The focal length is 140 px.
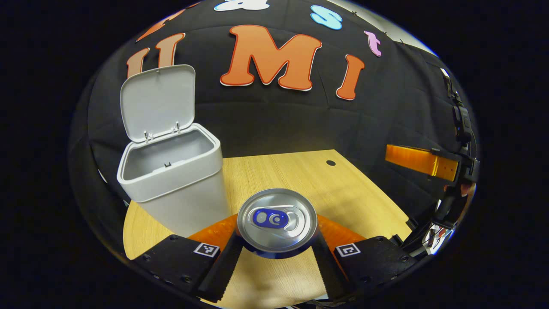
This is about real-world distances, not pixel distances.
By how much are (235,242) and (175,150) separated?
1.162 ft

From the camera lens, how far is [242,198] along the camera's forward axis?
0.437 metres

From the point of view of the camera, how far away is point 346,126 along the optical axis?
70.9 centimetres

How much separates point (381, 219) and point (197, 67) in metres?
0.913

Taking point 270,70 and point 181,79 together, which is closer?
point 181,79

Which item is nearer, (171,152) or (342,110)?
(171,152)

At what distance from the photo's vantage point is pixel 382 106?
2.104 ft

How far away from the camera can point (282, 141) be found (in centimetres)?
66.1

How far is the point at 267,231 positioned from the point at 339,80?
69.6cm

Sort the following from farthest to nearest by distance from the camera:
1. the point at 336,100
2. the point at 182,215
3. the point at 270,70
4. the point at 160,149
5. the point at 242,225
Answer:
the point at 336,100 → the point at 270,70 → the point at 160,149 → the point at 182,215 → the point at 242,225

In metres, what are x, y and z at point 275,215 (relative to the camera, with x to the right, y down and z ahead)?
(0.001, 0.053, 0.102)

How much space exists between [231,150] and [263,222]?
0.542m

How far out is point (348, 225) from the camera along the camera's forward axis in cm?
34.9

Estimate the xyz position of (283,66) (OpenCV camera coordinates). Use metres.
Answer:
(0.033, -0.375, 0.397)

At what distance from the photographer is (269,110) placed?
20.63 inches

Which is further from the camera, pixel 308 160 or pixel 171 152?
pixel 308 160

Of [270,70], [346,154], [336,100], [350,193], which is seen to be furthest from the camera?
[346,154]

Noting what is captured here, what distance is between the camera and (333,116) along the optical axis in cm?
63.7

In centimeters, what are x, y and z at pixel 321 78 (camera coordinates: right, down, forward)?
(20.2, -38.2, 47.5)

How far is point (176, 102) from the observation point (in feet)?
0.842

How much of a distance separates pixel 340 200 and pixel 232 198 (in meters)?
0.389

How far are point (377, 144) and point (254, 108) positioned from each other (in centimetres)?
89.6

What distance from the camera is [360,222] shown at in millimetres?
358
